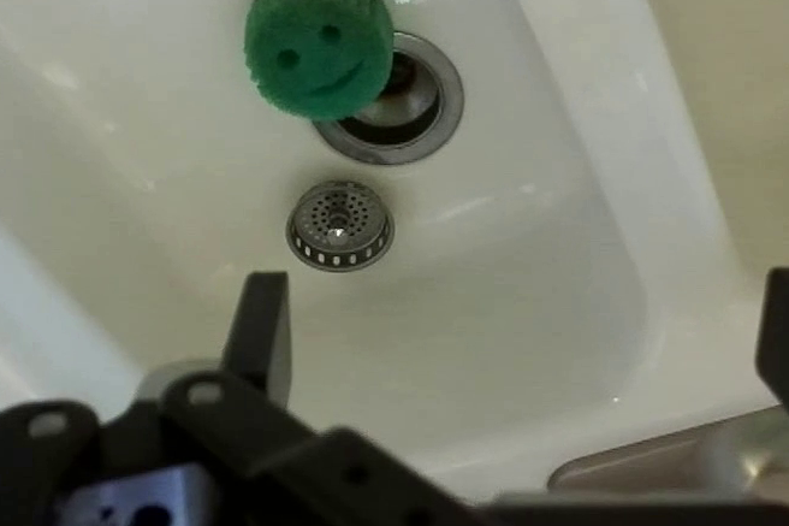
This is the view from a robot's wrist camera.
Query: Is the strainer too wide for the fingers, given they open to 2in?
Result: Yes
Query: To reach the green smiling sponge, which vertical direction in the picture must the strainer travel?
Result: Up
